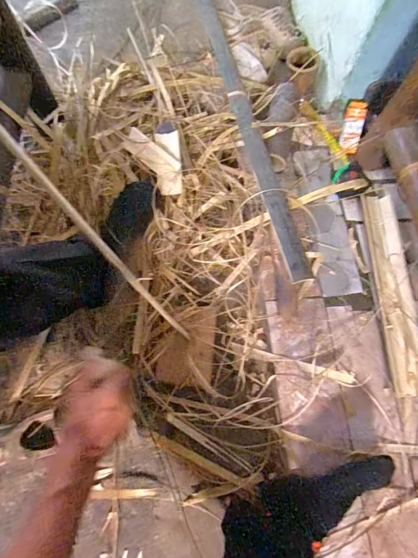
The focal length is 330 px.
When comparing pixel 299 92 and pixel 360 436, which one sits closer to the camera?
pixel 360 436

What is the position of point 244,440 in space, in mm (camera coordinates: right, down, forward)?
(70, 320, 649)

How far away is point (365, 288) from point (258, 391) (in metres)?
0.33

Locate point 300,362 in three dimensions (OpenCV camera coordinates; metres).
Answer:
(0.186, 0.170, 0.670)

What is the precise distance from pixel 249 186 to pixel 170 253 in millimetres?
262

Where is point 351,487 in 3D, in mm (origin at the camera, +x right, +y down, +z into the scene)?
(237, 346, 546)

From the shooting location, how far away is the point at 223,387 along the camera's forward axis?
26.95 inches

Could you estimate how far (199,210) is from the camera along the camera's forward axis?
31.41 inches

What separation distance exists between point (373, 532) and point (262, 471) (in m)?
0.21

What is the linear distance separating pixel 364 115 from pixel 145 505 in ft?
3.17

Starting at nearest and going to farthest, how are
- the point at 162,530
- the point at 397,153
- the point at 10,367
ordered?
the point at 162,530 < the point at 10,367 < the point at 397,153

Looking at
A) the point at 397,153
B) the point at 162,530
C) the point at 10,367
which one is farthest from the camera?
the point at 397,153

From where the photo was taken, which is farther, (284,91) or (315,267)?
(284,91)

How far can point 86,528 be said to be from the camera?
0.61 meters

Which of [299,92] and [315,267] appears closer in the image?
[315,267]

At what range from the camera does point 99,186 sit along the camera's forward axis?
0.69m

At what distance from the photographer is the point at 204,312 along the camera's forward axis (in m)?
0.69

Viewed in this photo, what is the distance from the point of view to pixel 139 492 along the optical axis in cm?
62.6

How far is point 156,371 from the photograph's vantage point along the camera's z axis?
0.65 m

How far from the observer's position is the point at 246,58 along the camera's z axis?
91.0 cm

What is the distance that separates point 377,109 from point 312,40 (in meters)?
0.32

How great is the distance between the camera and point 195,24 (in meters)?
0.99

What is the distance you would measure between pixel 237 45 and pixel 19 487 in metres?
1.15
